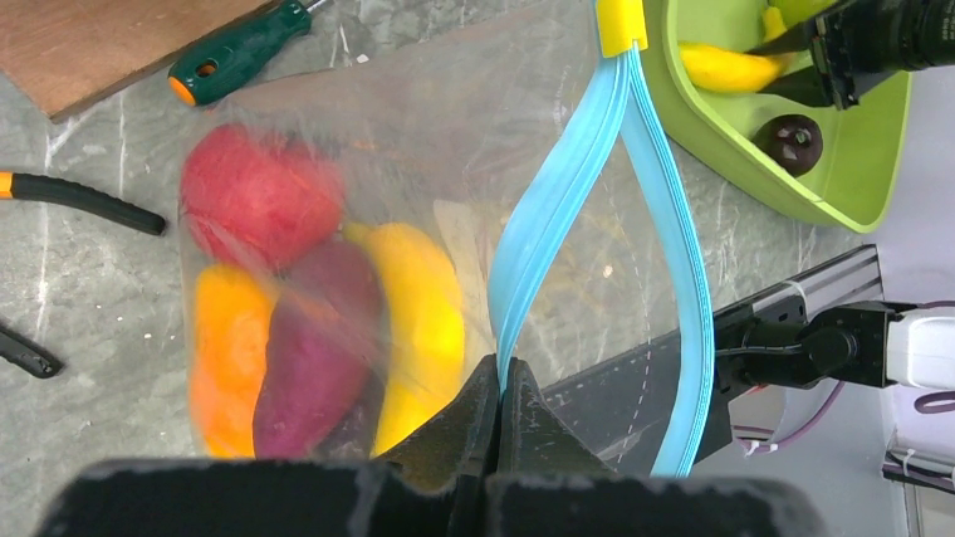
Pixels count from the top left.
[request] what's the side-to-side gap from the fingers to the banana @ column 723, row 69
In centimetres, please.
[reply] Should be 17.3 centimeters to the right.
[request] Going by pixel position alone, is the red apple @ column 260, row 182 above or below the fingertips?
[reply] In the picture, the red apple @ column 260, row 182 is above the fingertips.
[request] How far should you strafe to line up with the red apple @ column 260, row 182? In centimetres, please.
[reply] Just about 13.5 centimeters to the left.
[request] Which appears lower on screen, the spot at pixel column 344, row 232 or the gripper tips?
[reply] The gripper tips are lower in the image.
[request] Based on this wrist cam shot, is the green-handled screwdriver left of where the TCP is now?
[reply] yes
